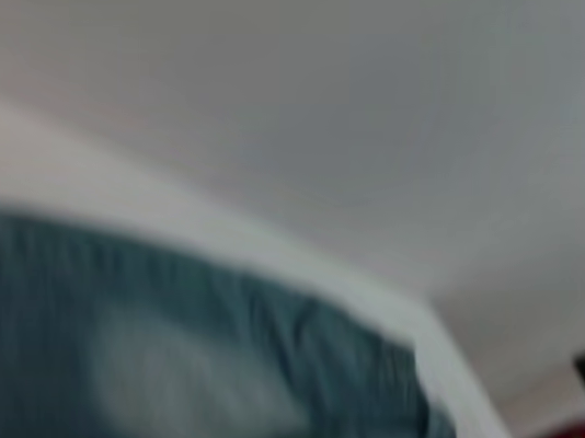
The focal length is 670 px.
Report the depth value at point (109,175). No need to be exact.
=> 449 mm
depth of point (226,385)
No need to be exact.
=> 383 mm
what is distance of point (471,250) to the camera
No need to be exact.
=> 794 mm
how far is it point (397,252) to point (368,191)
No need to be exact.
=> 140 mm
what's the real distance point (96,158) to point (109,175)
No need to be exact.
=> 15 mm
